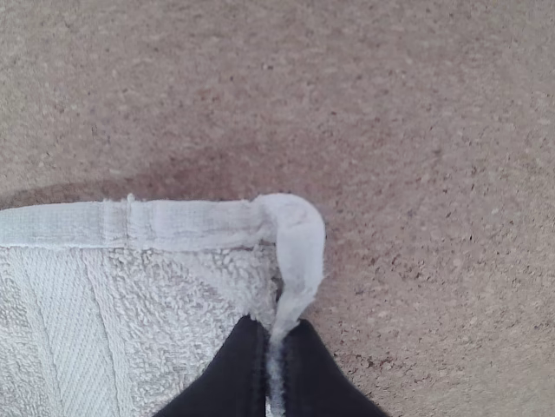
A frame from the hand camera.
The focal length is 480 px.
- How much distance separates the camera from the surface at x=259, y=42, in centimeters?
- That's 9.6 centimeters.
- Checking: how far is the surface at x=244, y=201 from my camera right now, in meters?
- 0.099 meters, roughly.
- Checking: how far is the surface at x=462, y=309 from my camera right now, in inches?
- Close to 4.4 inches.
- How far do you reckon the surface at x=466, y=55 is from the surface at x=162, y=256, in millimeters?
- Best guess: 82 millimeters.
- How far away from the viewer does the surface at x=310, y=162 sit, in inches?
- Looks like 4.0 inches.
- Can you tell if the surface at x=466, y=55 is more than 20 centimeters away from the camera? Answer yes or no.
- no
